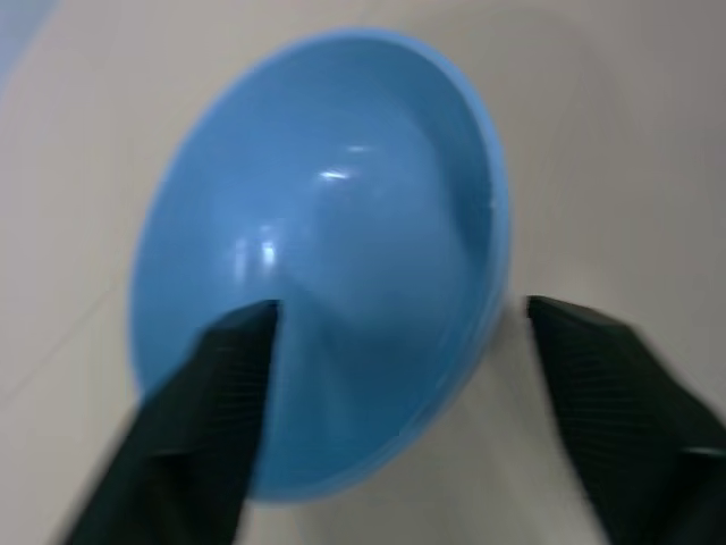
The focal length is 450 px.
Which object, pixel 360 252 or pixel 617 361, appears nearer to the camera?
pixel 617 361

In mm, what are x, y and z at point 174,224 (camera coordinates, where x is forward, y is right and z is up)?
(182, -77, 21)

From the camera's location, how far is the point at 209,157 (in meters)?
0.181

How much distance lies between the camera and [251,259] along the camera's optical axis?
18.8 centimetres

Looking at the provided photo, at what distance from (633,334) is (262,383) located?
6.7 cm

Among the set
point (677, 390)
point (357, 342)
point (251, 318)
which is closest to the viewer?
point (677, 390)

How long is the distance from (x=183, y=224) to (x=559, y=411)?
15.4 centimetres

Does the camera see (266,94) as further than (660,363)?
Yes

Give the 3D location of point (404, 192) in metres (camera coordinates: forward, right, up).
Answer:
(0.163, 0.015, 0.030)

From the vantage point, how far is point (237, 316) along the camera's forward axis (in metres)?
0.089

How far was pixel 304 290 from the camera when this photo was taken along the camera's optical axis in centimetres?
18.0

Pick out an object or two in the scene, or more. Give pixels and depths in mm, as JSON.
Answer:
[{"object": "blue bowl", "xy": [328, 244], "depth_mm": 179}]

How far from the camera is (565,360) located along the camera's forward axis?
0.282 ft

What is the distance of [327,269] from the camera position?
0.177m

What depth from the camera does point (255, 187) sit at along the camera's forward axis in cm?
18.6

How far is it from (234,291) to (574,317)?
0.136 m

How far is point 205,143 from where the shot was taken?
0.587 feet

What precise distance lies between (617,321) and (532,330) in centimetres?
2.2
